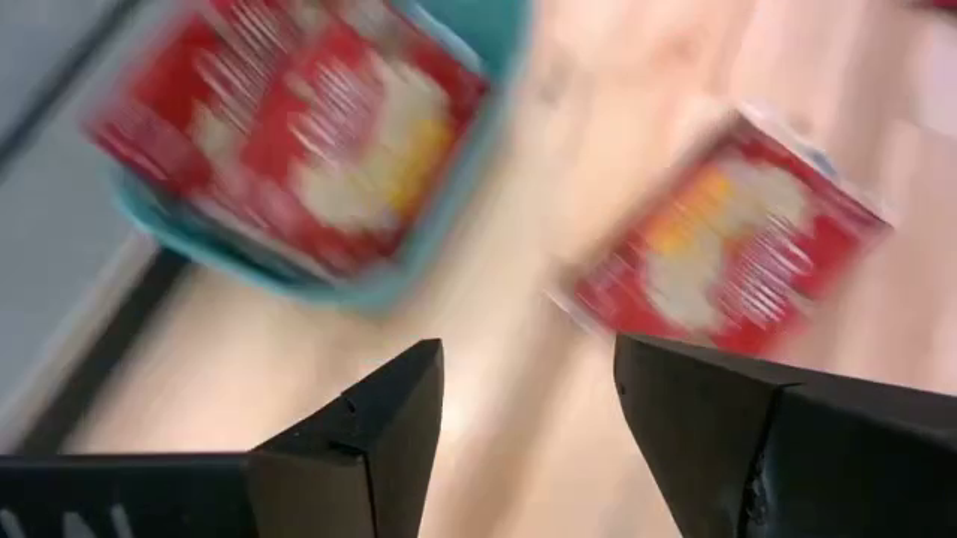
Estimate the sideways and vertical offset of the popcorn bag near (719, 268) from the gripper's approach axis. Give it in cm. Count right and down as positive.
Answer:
(11.8, 3.1)
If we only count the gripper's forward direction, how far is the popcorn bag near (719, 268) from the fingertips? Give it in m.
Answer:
0.152
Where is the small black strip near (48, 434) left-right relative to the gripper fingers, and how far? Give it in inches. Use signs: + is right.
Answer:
-9.2
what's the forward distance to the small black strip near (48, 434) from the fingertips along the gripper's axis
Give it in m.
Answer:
0.106
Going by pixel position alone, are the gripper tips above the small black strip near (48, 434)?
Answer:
yes
